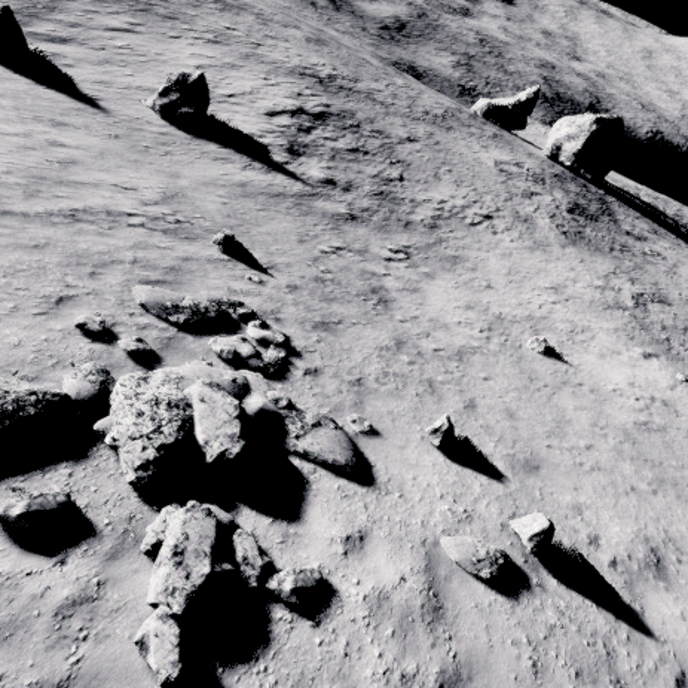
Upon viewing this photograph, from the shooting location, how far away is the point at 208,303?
1047 centimetres

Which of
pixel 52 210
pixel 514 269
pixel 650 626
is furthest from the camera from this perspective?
pixel 514 269

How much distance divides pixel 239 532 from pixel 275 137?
2458cm

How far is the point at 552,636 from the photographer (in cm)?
666

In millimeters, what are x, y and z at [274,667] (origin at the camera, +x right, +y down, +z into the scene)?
(-722, 3315, 4856)

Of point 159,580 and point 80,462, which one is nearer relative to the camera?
point 159,580

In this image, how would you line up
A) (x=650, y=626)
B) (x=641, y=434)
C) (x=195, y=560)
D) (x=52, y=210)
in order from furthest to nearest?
(x=641, y=434)
(x=52, y=210)
(x=650, y=626)
(x=195, y=560)

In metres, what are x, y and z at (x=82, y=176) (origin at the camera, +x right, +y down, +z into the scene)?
(-8.13, -5.22, 14.52)

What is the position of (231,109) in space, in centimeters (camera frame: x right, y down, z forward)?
(-645, -1338, 2687)

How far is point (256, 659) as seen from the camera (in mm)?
4858

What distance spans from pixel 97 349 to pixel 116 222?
621cm

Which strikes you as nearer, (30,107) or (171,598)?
(171,598)

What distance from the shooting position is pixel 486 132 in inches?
1827

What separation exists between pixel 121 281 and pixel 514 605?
9539 mm

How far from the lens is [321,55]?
4428 centimetres

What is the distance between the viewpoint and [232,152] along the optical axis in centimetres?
2239

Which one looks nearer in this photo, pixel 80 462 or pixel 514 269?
pixel 80 462

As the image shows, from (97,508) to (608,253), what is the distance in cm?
3334

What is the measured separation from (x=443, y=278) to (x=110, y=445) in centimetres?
1551

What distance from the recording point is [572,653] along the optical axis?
21.6 ft

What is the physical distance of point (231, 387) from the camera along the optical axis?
26.3ft

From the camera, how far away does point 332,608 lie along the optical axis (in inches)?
222

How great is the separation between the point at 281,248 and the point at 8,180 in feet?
25.4
